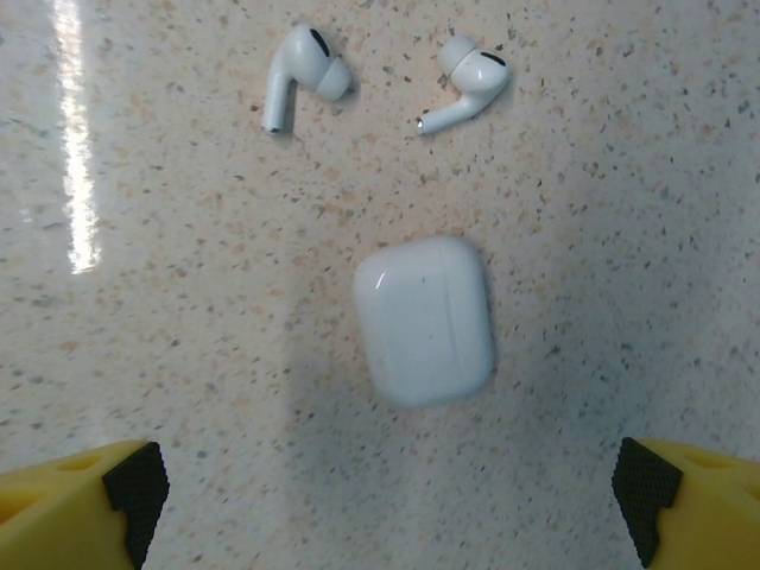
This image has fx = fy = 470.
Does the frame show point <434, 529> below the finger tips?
yes

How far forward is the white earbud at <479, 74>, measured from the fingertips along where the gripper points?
~8.5 cm

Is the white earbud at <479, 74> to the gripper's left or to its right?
right

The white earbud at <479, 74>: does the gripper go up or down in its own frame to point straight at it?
up

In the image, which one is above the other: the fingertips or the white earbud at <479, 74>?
the white earbud at <479, 74>

